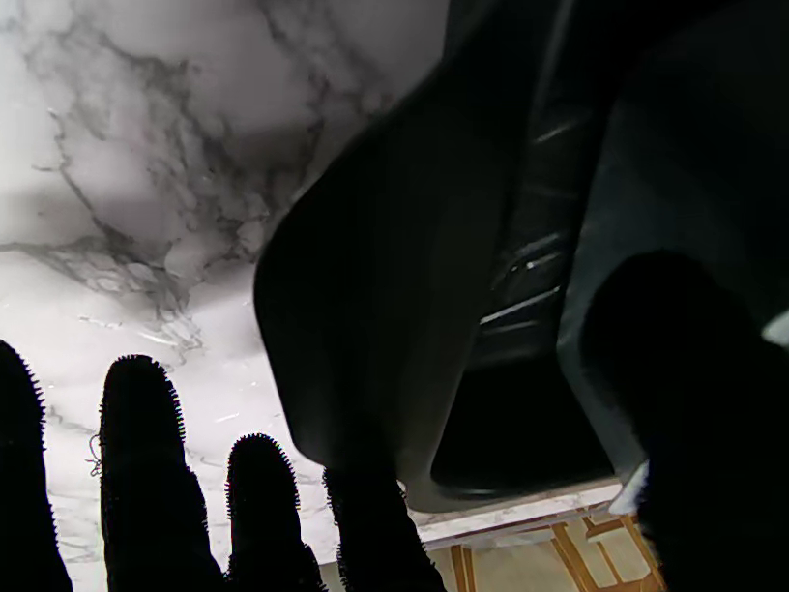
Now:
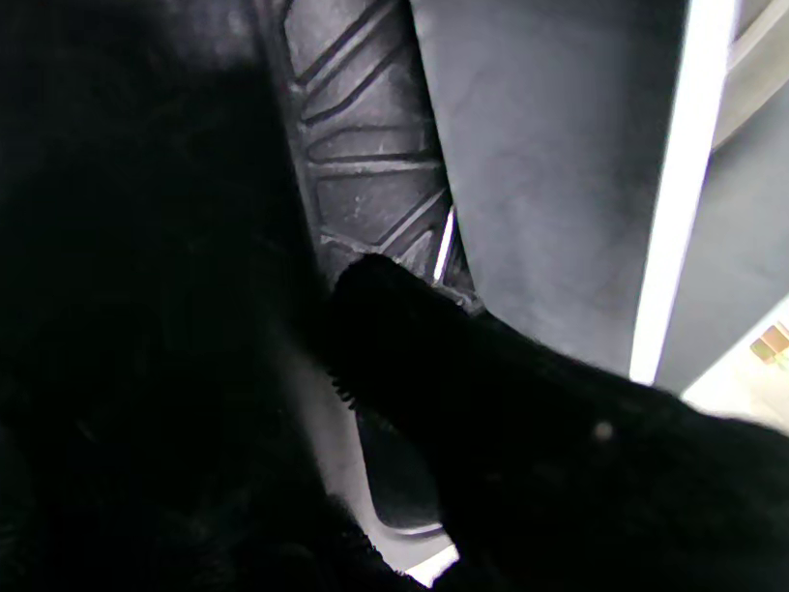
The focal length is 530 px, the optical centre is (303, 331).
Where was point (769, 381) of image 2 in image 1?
out of view
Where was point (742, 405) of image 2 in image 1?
out of view
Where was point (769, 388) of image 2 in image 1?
out of view
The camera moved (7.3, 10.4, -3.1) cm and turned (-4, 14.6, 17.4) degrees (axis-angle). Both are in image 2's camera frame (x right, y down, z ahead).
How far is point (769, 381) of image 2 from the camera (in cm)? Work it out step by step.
Match in image 1: out of view, so can't triangulate
Depth by eye ≈ 83.0 cm
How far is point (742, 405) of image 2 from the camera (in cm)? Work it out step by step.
Match in image 1: out of view, so can't triangulate
Depth by eye ≈ 80.4 cm
